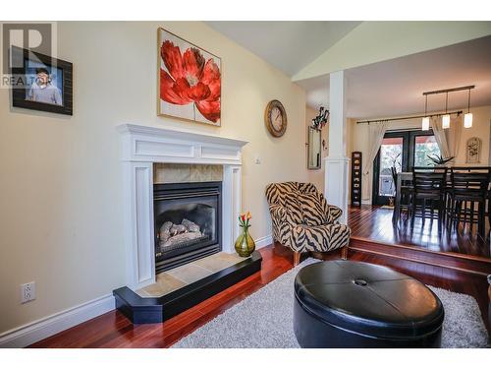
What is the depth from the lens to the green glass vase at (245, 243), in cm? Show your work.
Edge pixels: (245, 226), (245, 257)
Real size across the line of sight ~ 33.3 cm
Size in pixels = 257 - 226 = 31 px
Focal length ~ 250 px
Depth = focal length * real size / size in pixels = 250 * 33.3 / 31 = 268.5 cm
